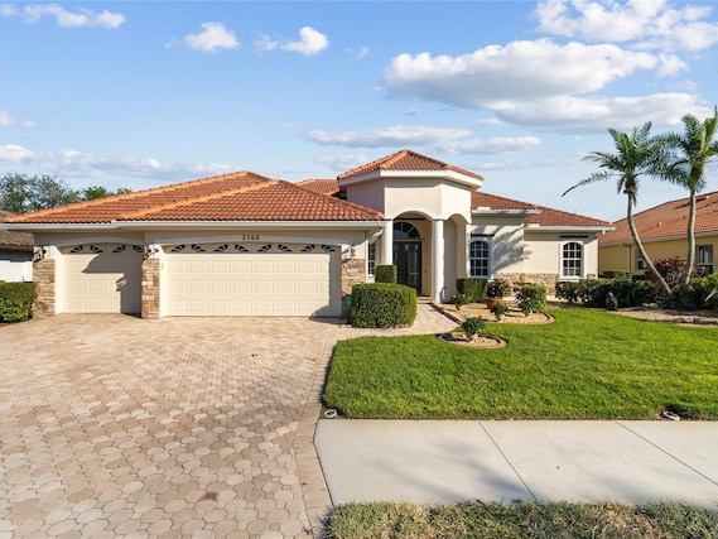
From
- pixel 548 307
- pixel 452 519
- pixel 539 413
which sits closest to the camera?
pixel 452 519

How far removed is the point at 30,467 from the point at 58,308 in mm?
12111

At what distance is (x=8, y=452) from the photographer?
4.82 m

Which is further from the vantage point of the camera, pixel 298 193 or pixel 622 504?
pixel 298 193

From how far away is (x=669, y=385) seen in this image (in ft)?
22.8

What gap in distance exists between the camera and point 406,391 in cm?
665

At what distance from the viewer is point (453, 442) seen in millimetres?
5098

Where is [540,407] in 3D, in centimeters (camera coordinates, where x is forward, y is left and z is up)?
(606, -258, -196)

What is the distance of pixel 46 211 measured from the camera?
48.0ft

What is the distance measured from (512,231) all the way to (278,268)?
12142 mm

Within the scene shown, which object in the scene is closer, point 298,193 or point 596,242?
point 298,193

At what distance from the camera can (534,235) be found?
2164 centimetres

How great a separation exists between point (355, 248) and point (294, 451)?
9.32 meters

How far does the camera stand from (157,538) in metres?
3.39

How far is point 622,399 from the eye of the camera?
21.0 feet

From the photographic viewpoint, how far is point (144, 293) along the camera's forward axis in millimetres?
13335

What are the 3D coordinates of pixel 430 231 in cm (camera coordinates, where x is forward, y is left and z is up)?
(1853, -313, 165)

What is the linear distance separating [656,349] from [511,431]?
239 inches

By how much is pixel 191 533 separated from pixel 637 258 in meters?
30.4

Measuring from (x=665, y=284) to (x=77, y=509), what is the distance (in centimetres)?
1799

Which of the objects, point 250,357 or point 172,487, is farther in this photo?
point 250,357

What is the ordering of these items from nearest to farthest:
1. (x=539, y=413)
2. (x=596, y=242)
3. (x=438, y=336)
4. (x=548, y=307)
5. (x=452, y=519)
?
(x=452, y=519) → (x=539, y=413) → (x=438, y=336) → (x=548, y=307) → (x=596, y=242)

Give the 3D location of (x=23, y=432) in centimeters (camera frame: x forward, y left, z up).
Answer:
(534, 428, -208)
